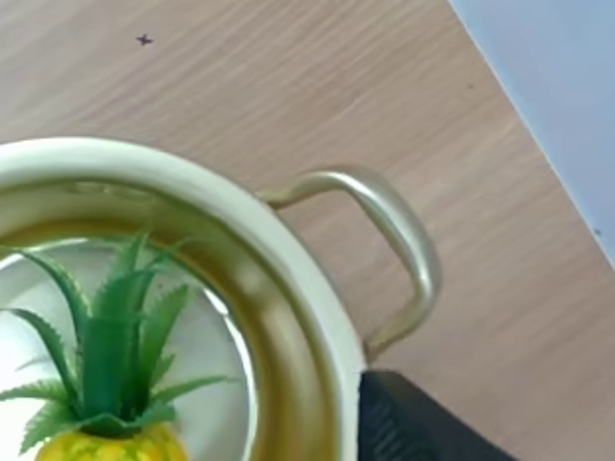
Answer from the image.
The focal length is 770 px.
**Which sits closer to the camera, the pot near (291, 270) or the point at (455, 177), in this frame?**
the pot near (291, 270)

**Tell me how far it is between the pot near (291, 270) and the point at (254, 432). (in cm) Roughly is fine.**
about 8 cm

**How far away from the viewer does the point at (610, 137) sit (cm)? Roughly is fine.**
about 33 cm

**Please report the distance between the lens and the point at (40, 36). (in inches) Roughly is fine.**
about 11 in

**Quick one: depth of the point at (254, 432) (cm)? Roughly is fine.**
about 27 cm

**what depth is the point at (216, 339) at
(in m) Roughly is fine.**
about 0.28 m

